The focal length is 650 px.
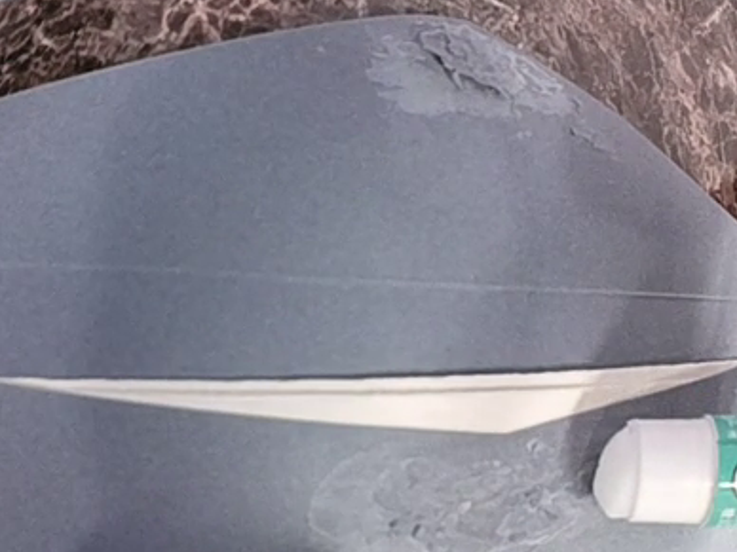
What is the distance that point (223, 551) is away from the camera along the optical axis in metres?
0.093

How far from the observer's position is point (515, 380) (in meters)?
0.123

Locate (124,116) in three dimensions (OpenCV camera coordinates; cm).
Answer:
(-3.8, -2.6, 9.6)

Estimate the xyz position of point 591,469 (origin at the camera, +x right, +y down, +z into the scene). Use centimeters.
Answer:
(4.8, 4.0, 12.9)

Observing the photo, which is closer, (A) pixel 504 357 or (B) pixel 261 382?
(B) pixel 261 382

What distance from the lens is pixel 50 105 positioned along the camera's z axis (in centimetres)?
9.1

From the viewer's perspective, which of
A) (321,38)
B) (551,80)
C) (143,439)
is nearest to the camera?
(143,439)

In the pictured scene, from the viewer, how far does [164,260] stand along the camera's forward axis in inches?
3.79

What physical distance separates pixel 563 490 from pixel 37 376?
0.101m

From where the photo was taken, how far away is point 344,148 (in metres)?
0.114

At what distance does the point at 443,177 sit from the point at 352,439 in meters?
0.051

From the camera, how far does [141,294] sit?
3.69 inches

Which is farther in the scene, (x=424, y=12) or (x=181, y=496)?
(x=424, y=12)

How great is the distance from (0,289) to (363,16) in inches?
3.31

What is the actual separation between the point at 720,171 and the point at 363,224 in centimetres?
12.6

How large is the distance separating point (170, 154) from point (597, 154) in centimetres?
9.7

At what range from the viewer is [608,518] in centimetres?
13.0

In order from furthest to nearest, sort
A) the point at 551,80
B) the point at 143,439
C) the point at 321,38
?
the point at 551,80, the point at 321,38, the point at 143,439

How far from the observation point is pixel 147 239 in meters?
0.095

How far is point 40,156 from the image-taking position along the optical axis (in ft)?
0.294

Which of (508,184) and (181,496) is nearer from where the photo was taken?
(181,496)

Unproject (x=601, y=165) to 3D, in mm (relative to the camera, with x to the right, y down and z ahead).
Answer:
(55, -26, 145)

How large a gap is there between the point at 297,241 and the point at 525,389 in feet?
0.175
